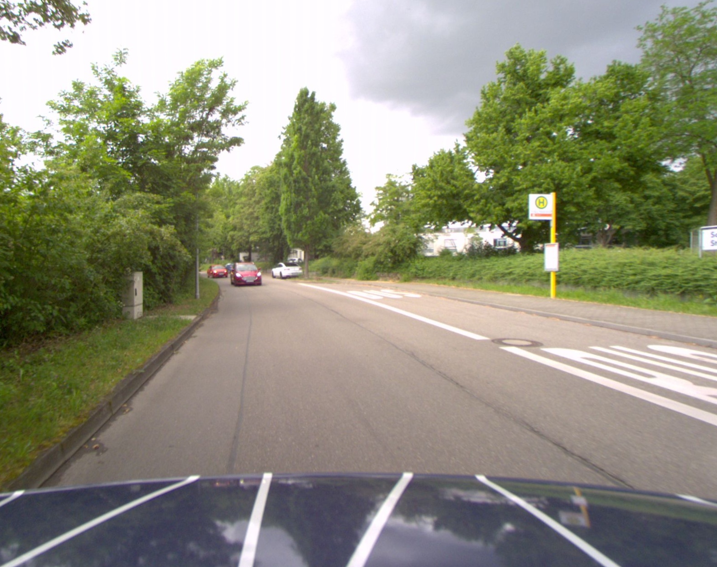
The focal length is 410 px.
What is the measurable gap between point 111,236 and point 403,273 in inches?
781

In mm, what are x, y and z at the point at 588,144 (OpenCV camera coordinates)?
(10635, -6763, 22649)

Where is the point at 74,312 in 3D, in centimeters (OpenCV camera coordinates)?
(-493, 53, 635)

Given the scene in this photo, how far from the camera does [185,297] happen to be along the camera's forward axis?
15.0 meters

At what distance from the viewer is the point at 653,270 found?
44.8ft

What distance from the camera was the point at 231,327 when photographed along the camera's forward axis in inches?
411

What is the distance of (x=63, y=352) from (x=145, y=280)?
586 cm

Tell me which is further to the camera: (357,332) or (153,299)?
(153,299)

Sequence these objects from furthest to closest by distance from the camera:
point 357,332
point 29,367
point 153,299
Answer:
point 153,299
point 357,332
point 29,367

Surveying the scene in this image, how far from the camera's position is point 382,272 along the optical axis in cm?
2729

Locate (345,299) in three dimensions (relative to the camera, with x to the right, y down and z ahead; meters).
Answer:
(-0.73, 0.67, 17.78)

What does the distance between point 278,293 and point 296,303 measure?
5.49 m

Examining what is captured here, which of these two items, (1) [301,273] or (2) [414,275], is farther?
(1) [301,273]

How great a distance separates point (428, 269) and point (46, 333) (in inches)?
833

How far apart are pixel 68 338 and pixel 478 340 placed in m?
7.83

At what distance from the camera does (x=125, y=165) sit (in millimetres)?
9990

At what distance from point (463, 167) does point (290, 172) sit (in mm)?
12714

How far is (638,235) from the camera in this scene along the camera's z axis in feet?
239

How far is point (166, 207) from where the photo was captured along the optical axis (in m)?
10.7

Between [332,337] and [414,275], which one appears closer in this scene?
[332,337]

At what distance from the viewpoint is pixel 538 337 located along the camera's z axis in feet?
31.3

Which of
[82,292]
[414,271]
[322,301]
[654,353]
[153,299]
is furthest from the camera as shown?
[414,271]

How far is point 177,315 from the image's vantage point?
11020 mm
